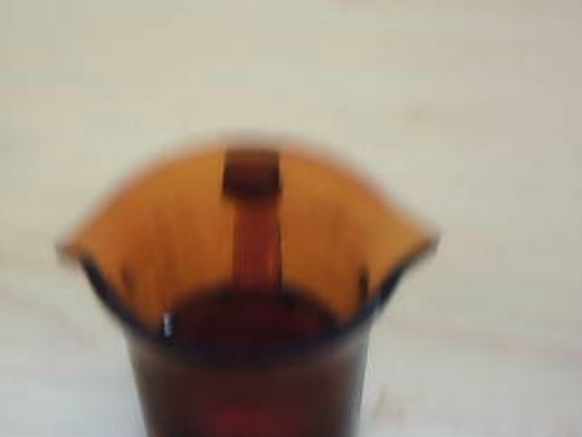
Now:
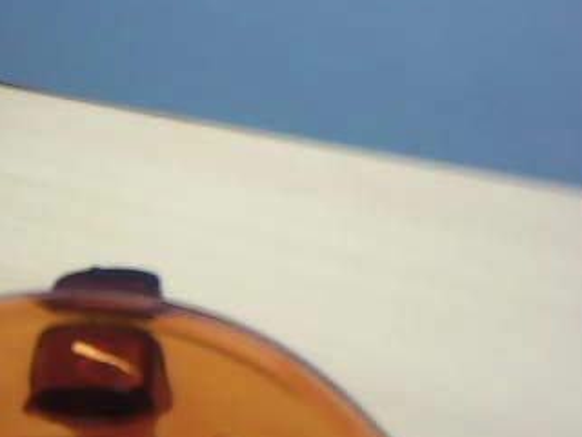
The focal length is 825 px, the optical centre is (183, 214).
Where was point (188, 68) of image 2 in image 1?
out of view
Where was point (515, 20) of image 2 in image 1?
out of view
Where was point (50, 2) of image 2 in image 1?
out of view
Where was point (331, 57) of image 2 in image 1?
out of view
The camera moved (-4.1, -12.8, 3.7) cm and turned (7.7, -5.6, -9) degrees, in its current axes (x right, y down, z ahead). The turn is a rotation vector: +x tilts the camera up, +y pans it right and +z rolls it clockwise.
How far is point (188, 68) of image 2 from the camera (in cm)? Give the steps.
In image 1: out of view, so can't triangulate
Depth ≈ 50.1 cm
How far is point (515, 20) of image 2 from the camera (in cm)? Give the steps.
In image 1: out of view, so can't triangulate
Depth ≈ 41.1 cm
